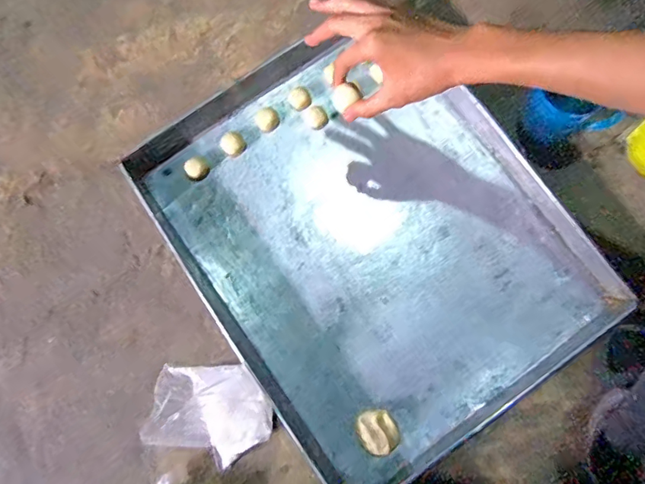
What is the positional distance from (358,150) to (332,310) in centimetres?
21.5

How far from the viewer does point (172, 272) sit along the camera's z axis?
24.76 inches

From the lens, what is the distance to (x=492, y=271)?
58.7 centimetres

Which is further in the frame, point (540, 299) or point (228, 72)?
point (228, 72)

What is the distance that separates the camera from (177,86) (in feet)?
2.159

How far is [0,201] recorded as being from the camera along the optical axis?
664 millimetres

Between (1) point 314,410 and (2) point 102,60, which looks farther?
(2) point 102,60

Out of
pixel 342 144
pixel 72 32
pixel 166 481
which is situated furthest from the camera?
pixel 72 32

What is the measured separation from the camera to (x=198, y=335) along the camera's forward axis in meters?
0.613

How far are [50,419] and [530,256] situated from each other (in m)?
0.624

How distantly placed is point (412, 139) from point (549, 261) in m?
0.238

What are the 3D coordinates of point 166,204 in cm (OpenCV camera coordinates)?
(-19.8, -4.9, 63.1)

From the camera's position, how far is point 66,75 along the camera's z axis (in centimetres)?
69.9

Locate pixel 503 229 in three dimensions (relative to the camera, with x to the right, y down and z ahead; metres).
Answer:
(0.236, -0.016, 0.588)

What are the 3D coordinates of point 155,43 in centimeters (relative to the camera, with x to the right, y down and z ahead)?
(-23.3, -28.3, 68.5)

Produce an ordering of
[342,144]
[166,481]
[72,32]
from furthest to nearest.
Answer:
[72,32] > [342,144] > [166,481]

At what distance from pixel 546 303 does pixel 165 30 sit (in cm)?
64.3

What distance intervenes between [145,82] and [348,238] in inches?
13.92

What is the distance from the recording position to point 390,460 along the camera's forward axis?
53.9 centimetres

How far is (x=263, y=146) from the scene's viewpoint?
64.1 centimetres

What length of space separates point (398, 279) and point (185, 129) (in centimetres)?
34.1

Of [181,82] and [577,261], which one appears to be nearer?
[577,261]

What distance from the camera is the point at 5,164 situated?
68.1 cm
